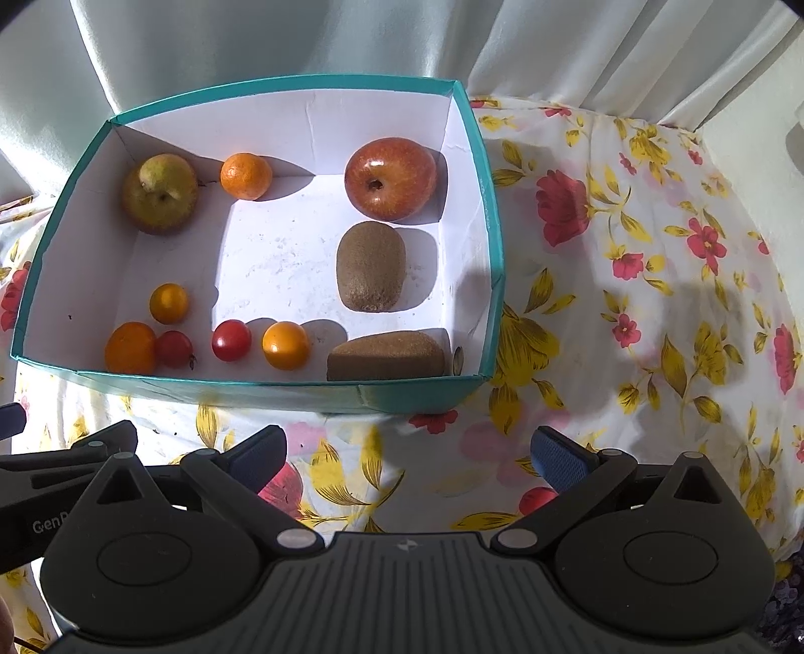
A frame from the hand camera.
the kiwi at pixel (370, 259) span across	46 millimetres
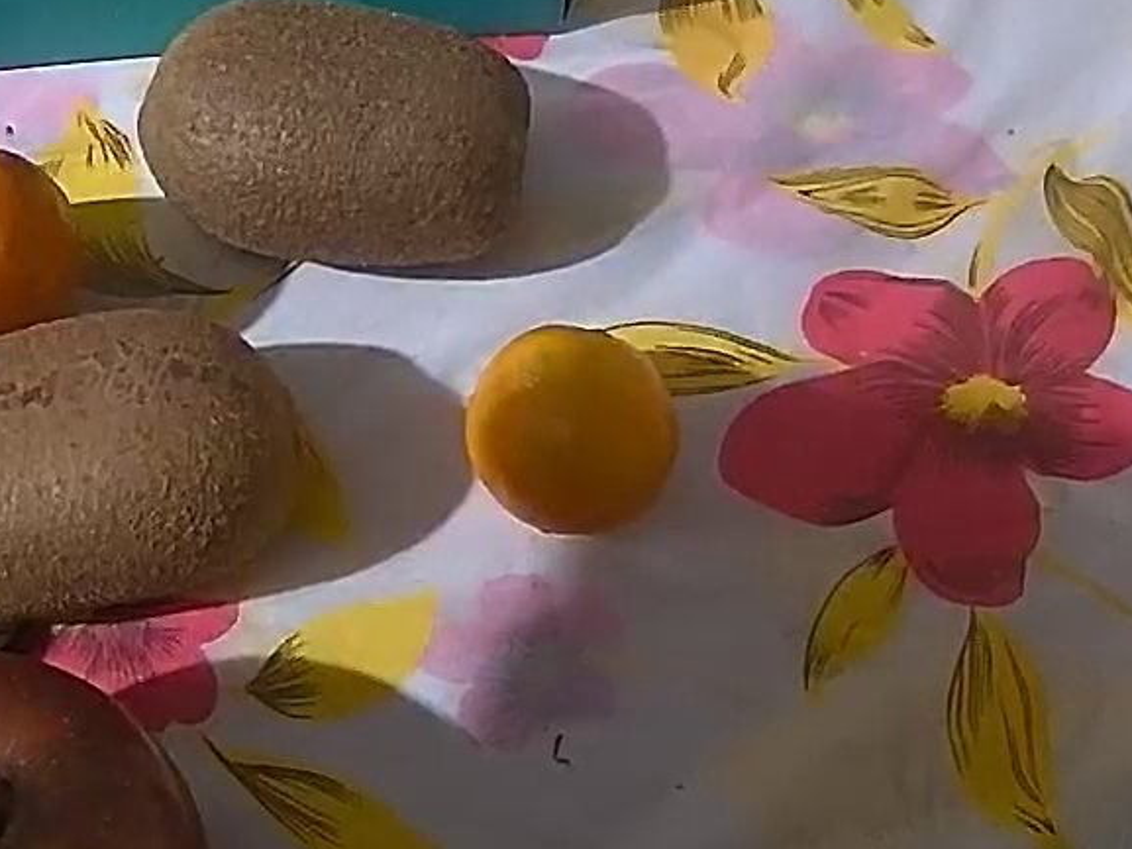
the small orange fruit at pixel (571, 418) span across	32 millimetres
